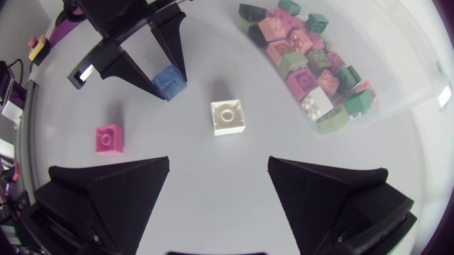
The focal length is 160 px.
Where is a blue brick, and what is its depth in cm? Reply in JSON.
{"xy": [169, 83], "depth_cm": 17.1}
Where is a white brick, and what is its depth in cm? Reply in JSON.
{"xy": [228, 116], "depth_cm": 16.7}
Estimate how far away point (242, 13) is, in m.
0.209
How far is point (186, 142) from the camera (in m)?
0.176
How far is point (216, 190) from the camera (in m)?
0.159
